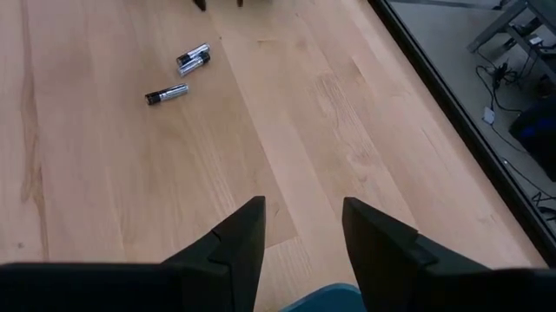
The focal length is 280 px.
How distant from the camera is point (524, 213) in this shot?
1.180 feet

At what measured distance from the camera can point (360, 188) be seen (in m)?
0.309

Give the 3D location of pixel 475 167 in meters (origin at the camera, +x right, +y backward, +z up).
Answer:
(0.271, -0.387, -0.013)

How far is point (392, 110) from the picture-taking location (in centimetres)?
38.8

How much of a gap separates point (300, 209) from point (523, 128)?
2508 mm

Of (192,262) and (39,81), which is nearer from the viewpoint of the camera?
(192,262)

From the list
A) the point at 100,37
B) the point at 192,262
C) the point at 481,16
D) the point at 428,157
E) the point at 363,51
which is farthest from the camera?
the point at 481,16

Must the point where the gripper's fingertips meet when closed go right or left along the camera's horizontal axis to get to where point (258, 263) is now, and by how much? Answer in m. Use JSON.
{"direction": "left", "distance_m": 0.017}

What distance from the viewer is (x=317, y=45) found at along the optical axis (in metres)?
0.402

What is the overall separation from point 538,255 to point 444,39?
2.665 metres

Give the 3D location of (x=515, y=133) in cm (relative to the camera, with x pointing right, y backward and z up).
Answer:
(176.4, -208.7, 18.4)

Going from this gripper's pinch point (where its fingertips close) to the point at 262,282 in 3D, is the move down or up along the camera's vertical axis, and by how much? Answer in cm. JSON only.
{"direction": "down", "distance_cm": 8.6}

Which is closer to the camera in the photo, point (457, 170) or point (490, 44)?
point (457, 170)

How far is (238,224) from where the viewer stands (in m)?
0.077

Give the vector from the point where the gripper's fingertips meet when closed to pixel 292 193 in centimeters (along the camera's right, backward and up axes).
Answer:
(0.1, -17.1, -1.7)

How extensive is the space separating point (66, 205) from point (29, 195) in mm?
27

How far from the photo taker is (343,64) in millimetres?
401

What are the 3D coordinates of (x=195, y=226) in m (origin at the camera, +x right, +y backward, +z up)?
(-0.072, -0.238, -0.058)

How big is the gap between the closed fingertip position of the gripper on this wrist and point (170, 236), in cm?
16.2

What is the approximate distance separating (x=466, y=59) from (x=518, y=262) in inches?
104.69

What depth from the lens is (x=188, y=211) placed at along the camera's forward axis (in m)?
0.242

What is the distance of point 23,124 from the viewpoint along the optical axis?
9.15 inches

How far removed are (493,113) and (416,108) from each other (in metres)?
2.283

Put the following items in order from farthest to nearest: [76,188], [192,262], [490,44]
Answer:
[490,44] → [76,188] → [192,262]

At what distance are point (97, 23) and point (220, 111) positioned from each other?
6.50 inches

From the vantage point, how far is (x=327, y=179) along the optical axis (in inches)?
11.86

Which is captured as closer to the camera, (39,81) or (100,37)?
(39,81)
